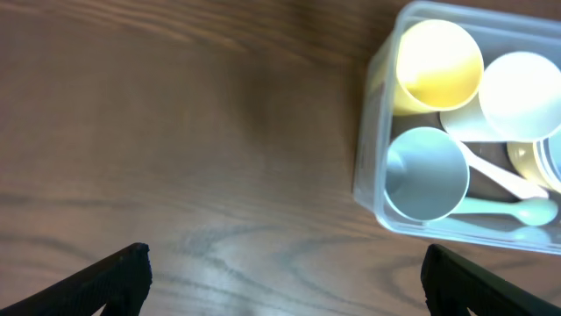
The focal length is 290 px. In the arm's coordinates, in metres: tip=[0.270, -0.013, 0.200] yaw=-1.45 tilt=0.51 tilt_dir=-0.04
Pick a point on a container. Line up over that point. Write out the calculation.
Container: at (372, 175)
Going straight down, the gripper lands at: (264, 199)
Offset right in the picture ≈ 0.085 m
Offset up in the picture ≈ 0.026 m
Picture right, in the arm's axes = (cos(yaw), sin(yaw)) = (cos(-1.45), sin(-1.45)) = (0.121, -0.993)
Picture up, in the arm's axes = (-sin(yaw), cos(yaw)) = (0.993, 0.121)
Move = offset right × picture right + offset up × picture up = 0.085 × (0.121, -0.993) + 0.026 × (0.993, 0.121) = (0.036, -0.081) m
New position = tip + move = (0.270, -0.013) + (0.036, -0.081) = (0.306, -0.094) m
Distance to move = √(0.036² + (-0.081)²) = 0.089 m
Lined up before the move (within 0.02 m)? 0.089 ≥ 0.02, so no
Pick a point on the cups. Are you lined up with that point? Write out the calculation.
Cups: at (436, 63)
Going straight down, the gripper lands at: (264, 199)
Offset right in the picture ≈ 0.156 m
Offset up in the picture ≈ 0.129 m
Picture right, in the arm's axes = (cos(yaw), sin(yaw)) = (cos(-1.45), sin(-1.45)) = (0.121, -0.993)
Picture up, in the arm's axes = (-sin(yaw), cos(yaw)) = (0.993, 0.121)
Move = offset right × picture right + offset up × picture up = 0.156 × (0.121, -0.993) + 0.129 × (0.993, 0.121) = (0.147, -0.139) m
New position = tip + move = (0.270, -0.013) + (0.147, -0.139) = (0.417, -0.152) m
Distance to move = √(0.147² + (-0.139)²) = 0.202 m
Lined up (within 0.02 m)? 0.202 ≥ 0.02, so no
